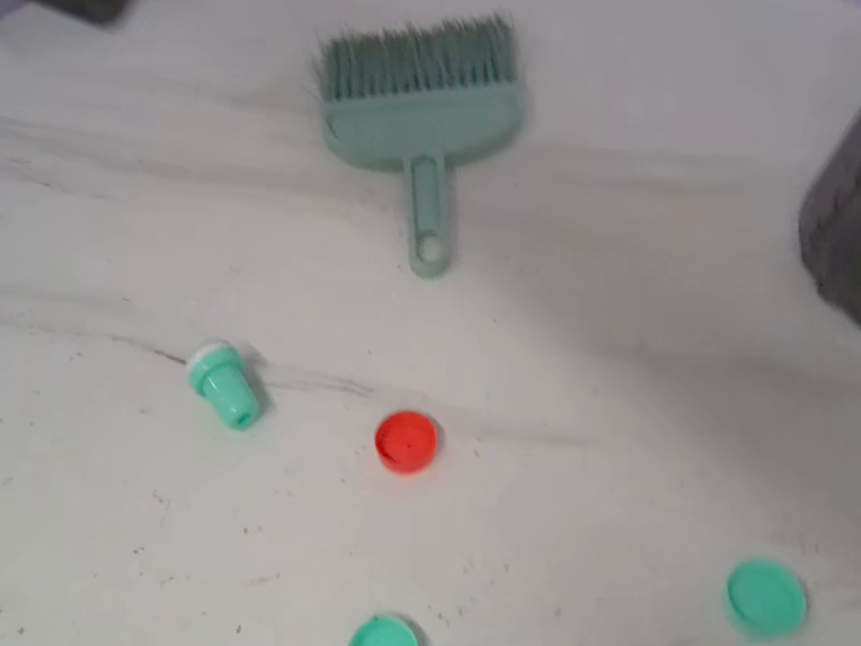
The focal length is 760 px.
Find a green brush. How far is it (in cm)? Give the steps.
Pixel: (423, 99)
Endpoints: (348, 160), (509, 140)
Size in the image = √((509 - 348)² + (160 - 140)²) = 162 px
Real size ≈ 9.1 cm
Depth = focal length · real size / size in the image = 760 · 9.1 / 162 = 42.7 cm
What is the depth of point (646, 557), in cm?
29.5
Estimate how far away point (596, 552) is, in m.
0.298
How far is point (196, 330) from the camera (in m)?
0.384
